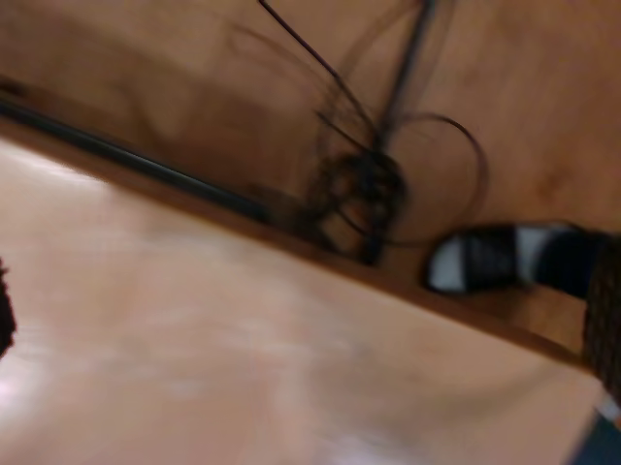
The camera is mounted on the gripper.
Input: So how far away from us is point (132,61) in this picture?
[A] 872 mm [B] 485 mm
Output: B
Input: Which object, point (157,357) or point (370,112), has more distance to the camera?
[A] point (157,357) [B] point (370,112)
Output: B
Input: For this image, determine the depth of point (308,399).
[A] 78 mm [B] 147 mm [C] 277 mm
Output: C
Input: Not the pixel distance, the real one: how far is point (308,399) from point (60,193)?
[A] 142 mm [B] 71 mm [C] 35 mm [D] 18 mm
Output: A
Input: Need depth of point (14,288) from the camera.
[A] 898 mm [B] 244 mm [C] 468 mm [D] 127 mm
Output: B
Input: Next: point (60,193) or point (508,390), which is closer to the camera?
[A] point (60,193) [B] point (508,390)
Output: A
